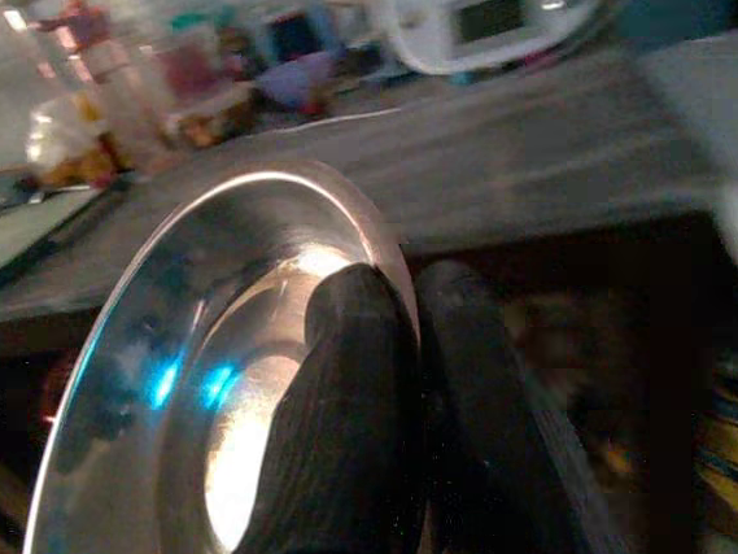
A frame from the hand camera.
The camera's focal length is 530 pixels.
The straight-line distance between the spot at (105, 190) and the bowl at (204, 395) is 70.5 centimeters.
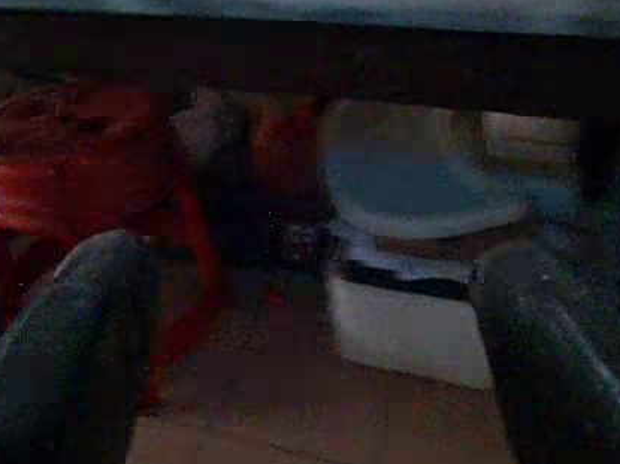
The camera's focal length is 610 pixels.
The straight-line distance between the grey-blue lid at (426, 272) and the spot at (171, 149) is 41.1 centimeters.
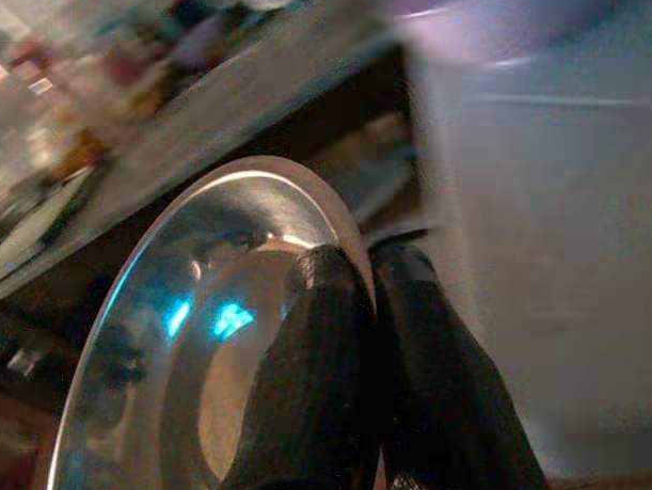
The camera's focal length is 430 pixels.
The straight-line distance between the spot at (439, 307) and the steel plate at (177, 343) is 14.6 centimeters.
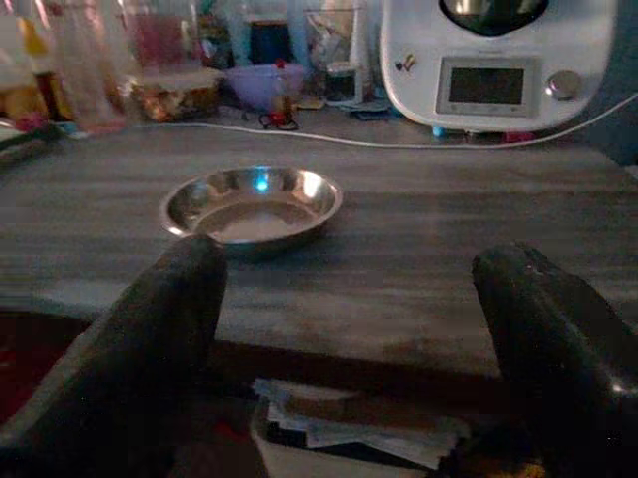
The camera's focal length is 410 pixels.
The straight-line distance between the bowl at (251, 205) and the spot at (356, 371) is 18.6 centimeters.
